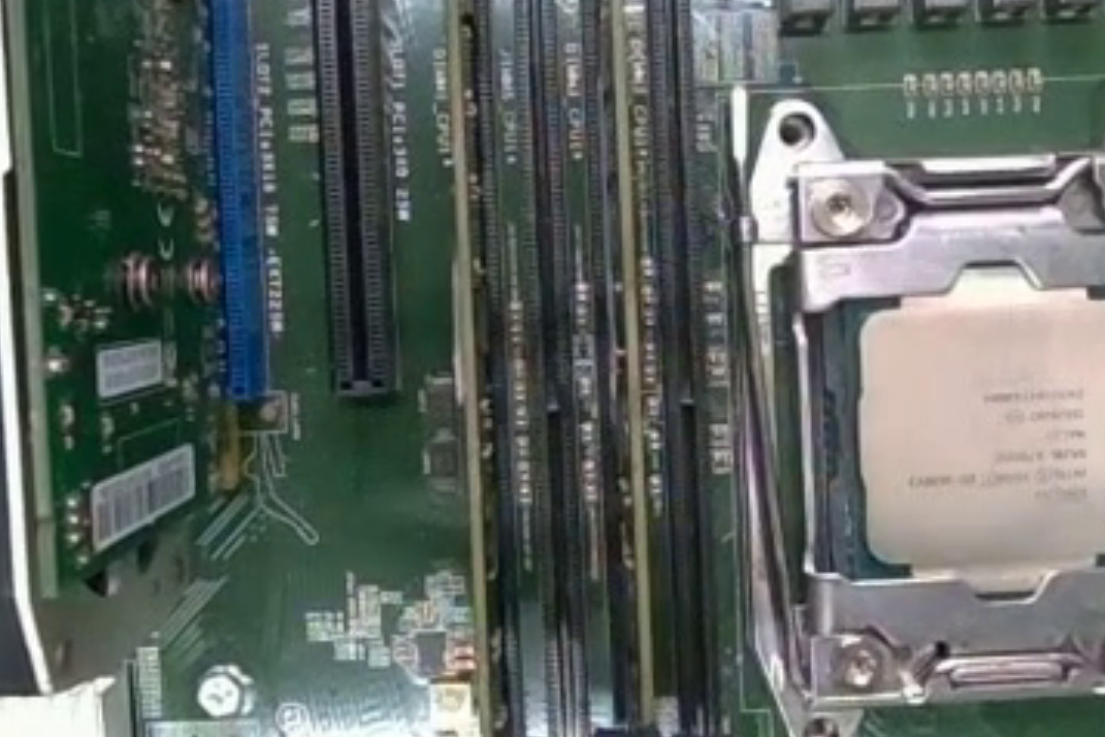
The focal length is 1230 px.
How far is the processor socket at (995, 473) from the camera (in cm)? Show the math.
Real size ≈ 8.3 cm
Opposite edges: (982, 158), (1005, 699)
Apparent size = √((1005 − 982)² + (699 − 158)²) = 541 px
Depth = focal length × real size / apparent size = 1230 × 8.3 / 541 = 18.9 cm
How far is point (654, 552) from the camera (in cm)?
18.9
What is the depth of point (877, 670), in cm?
18.7
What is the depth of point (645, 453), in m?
0.189
